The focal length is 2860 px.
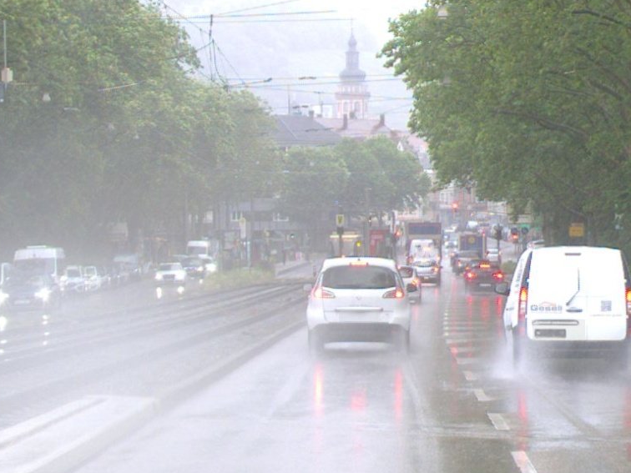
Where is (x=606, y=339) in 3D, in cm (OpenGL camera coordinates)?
(402, -142, -3941)

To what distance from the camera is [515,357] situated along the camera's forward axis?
3883cm

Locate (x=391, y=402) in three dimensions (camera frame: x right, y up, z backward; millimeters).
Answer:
(1293, -2798, -48404)

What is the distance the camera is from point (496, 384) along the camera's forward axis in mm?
38762

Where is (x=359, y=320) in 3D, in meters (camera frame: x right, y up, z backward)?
(0.74, -1.42, -48.42)

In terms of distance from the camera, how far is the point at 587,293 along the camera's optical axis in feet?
130

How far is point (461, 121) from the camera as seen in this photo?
38.8m

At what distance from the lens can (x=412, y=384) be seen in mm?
48328

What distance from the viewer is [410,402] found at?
159ft

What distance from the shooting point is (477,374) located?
127ft

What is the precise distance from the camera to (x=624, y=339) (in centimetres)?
3938

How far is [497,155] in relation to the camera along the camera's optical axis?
38.8 metres
